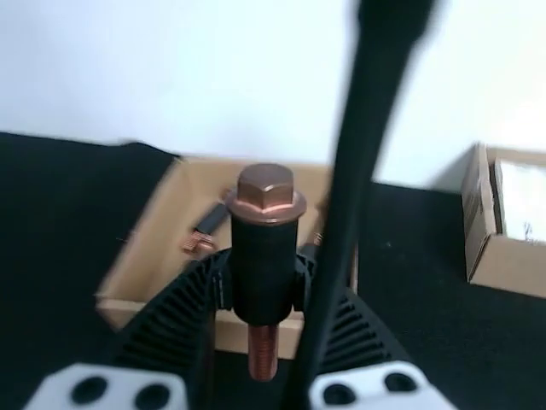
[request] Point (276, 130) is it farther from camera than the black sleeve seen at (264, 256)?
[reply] yes
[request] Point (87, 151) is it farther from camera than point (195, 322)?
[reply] yes
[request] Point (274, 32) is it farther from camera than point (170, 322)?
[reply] yes
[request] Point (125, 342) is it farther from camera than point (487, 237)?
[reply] no
